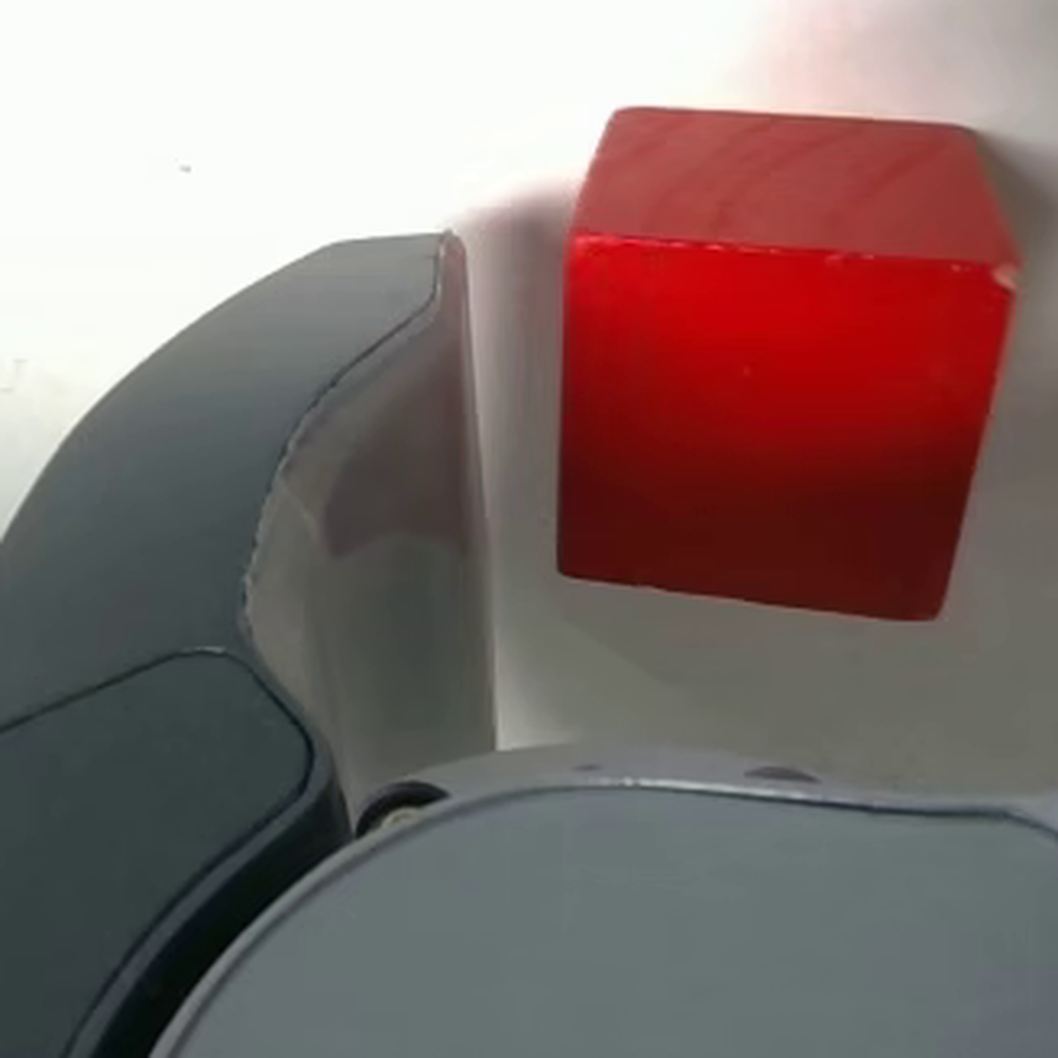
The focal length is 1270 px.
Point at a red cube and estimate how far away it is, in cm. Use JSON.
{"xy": [787, 283], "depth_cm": 11.4}
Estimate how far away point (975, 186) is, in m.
0.125
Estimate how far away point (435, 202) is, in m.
0.162
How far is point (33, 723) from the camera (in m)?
0.073
